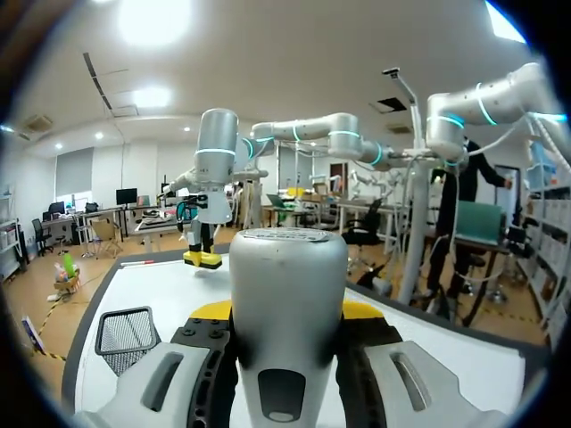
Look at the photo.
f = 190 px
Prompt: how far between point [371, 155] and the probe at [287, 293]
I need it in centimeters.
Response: 84

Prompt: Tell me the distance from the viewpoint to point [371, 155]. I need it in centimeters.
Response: 76

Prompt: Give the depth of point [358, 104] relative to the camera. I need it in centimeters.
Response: 283

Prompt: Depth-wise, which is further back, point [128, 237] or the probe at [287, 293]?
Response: point [128, 237]

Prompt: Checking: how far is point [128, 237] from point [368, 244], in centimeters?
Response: 520

